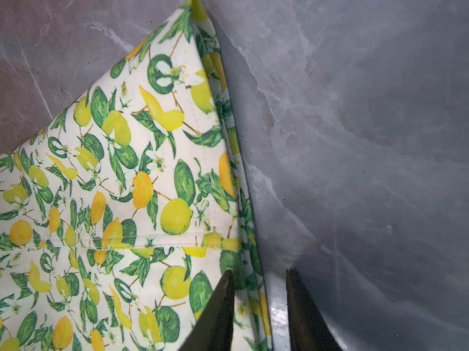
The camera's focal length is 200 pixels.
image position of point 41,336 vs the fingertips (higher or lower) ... Lower
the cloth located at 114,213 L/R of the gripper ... Left
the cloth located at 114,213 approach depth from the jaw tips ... 2.2 in
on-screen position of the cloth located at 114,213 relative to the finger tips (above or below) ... Above
